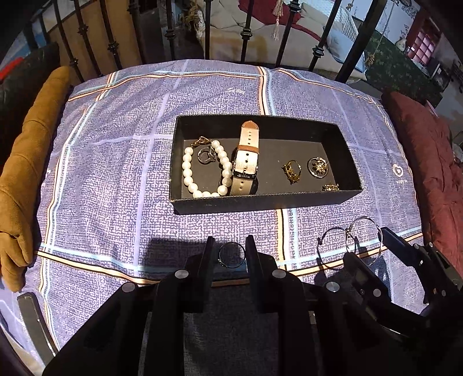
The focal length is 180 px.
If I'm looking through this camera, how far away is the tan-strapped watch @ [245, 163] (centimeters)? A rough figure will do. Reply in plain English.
In this image, the depth of the tan-strapped watch @ [245, 163] is roughly 14 cm.
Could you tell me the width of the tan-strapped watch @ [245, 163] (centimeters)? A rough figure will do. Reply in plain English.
A gripper closing on the tan-strapped watch @ [245, 163] needs an opening of about 2 cm.
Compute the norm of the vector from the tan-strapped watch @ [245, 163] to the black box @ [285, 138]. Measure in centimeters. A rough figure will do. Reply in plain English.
The distance separating the tan-strapped watch @ [245, 163] and the black box @ [285, 138] is roughly 11 cm.
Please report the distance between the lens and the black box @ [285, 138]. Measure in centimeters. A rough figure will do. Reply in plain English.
From where the picture was taken, the black box @ [285, 138] is about 22 cm away.
